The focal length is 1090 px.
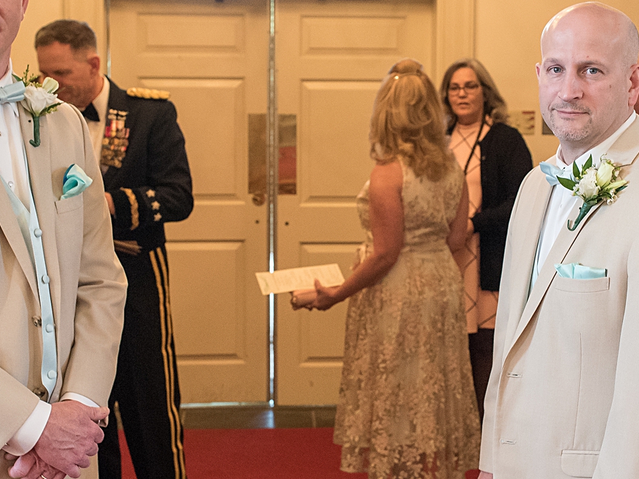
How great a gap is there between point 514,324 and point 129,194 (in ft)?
5.60

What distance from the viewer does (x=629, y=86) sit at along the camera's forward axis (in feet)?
6.37

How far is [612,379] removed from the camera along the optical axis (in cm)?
185

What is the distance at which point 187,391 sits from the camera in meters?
5.92

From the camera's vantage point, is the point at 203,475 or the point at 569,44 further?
the point at 203,475

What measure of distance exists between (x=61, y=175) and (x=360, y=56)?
3940 millimetres

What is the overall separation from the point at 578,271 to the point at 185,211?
191cm

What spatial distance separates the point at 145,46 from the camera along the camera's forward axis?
578cm

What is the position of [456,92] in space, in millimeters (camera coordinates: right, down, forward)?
(534, -570, 4209)

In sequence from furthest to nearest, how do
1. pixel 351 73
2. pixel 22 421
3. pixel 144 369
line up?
pixel 351 73, pixel 144 369, pixel 22 421

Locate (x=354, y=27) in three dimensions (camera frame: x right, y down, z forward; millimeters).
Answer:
(187, -1130, 5798)

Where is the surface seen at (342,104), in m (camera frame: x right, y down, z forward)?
(0.13, -0.72, 5.83)

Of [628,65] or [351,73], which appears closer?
[628,65]

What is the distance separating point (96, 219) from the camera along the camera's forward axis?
2133 mm

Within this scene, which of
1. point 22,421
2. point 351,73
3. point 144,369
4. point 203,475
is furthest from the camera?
point 351,73

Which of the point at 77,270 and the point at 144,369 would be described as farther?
the point at 144,369

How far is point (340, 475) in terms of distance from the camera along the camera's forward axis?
189 inches

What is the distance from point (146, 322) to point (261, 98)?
2617 mm

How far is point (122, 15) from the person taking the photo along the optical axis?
5.73 m

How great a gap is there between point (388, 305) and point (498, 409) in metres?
1.61

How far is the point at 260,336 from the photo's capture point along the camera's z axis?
19.4 feet

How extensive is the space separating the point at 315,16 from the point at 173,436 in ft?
9.73

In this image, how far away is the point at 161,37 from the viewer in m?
5.78
